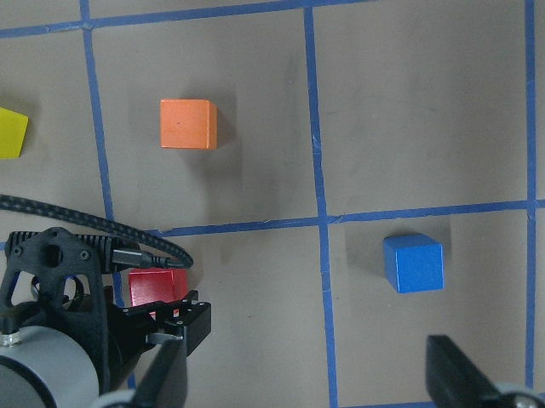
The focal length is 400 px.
Question: please estimate depth for the spot at (188,186)
Answer: 453 mm.

Question: How much distance separates the camera from the spot at (184,79)?
Answer: 437 mm.

Question: Looking at this photo, what's the depth of the spot at (433,356)?
Answer: 139 mm.

Question: Give an estimate of the distance between the spot at (232,385) and the spot at (149,209).
Answer: 237 mm.

Question: Less than 550 mm from the camera: is that where the spot at (458,46) is? True or false?
Answer: True.

Question: How far is it from the spot at (458,46) over to the spot at (433,356)?
Answer: 392 mm.

